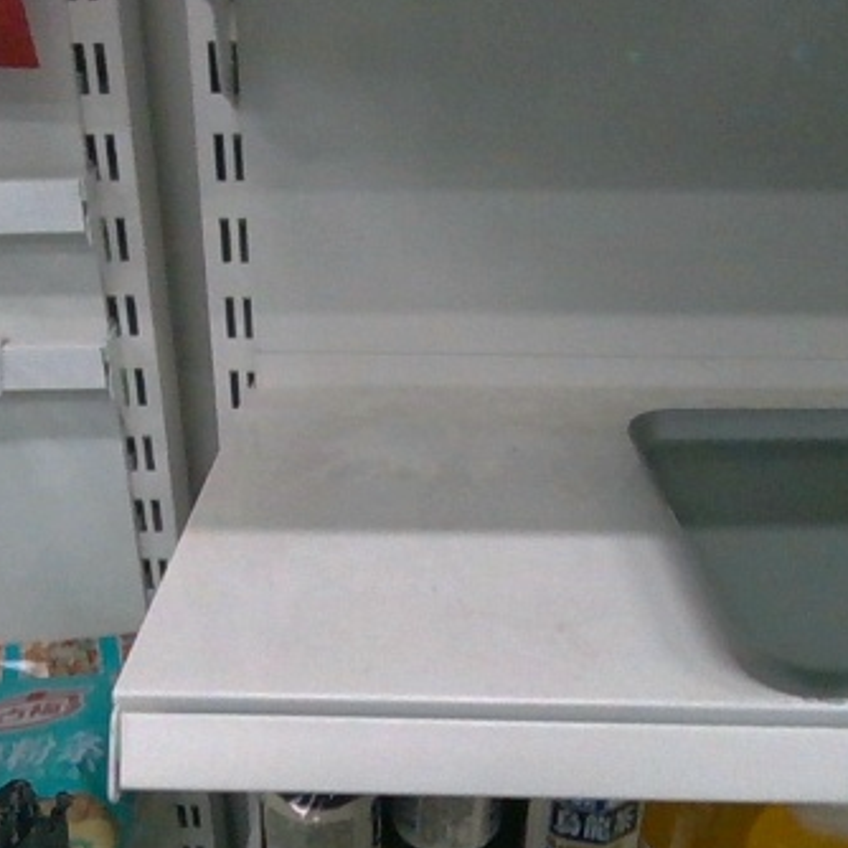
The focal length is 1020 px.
Prompt: 0.7 m forward along the gripper axis — would that still leave it short of the white metal shelf board at pixel (432, 590)?
Response: No

